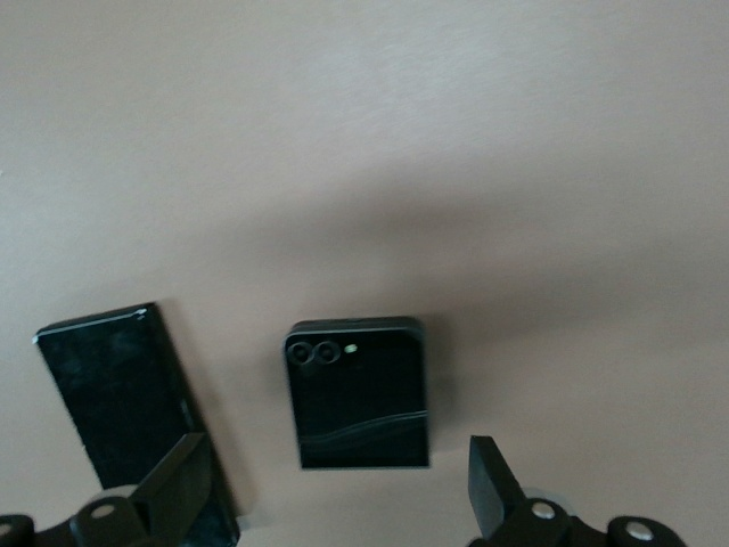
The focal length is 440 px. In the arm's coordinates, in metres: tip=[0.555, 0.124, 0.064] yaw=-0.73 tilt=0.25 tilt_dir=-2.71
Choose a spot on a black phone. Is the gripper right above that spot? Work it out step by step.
Black phone: pixel (355, 369)
Spot straight below the gripper: (358, 366)
Offset right in the image ≈ -0.001 m
Offset up in the image ≈ -0.001 m
Image right, in the arm's axes = (cos(yaw), sin(yaw)) = (cos(-0.73), sin(-0.73)) = (0.745, -0.667)
Image up, in the arm's axes = (-sin(yaw), cos(yaw)) = (0.667, 0.745)
Move = offset right × image right + offset up × image up = -0.001 × (0.745, -0.667) + (-0.001) × (0.667, 0.745) = (-0.001, 0.000) m
Goal = tip + move = (0.555, 0.124) + (-0.001, 0.000) = (0.554, 0.124) m
Distance to move = √((-0.001)² + 0.000²) = 0.001 m
Lined up (within 0.02 m)? 0.001 < 0.02, so yes
